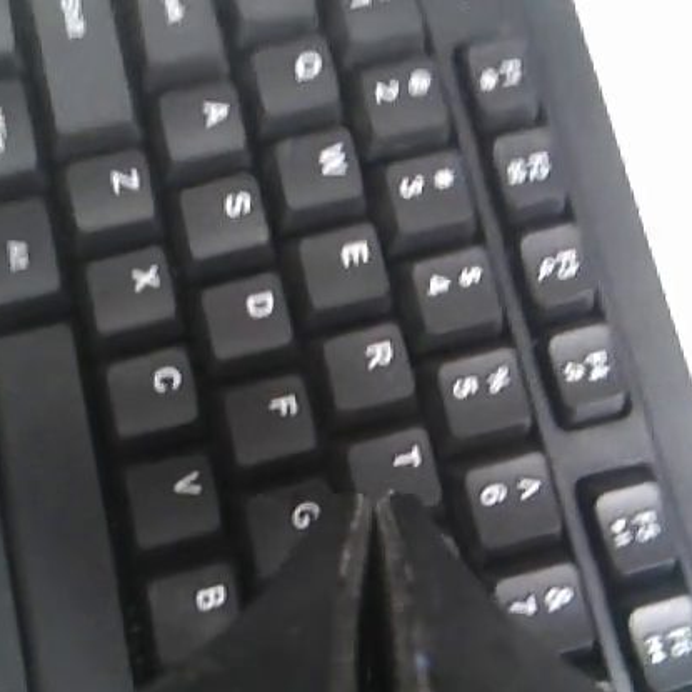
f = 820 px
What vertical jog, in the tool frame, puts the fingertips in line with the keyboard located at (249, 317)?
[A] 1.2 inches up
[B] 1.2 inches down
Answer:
[A]
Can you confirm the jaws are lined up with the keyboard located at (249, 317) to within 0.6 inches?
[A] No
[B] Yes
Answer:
[A]
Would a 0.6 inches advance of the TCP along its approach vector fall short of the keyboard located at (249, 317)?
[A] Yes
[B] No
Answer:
[A]
